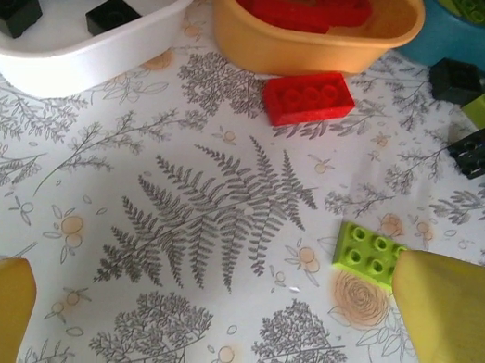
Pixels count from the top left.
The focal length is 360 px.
Operator: Report the horizontal and vertical correction that brings the gripper in line with the orange tub at (260, 47). No need to be exact.
Robot: Right by 36 millimeters, up by 19 millimeters.
Operator: Does the extended centerline of the gripper come within 38 millimeters of the red lego at (299, 99)? (Y/N)
Robot: N.
Operator: The gripper needs to line up with the lime brick at (366, 254); what side-to-side move does that take? No need to be exact.
Robot: Right by 106 millimeters.
Operator: Distance from the jaw tips to the lime brick at (366, 254) along the approach axis? No need to be exact.
Robot: Roughly 115 millimeters.
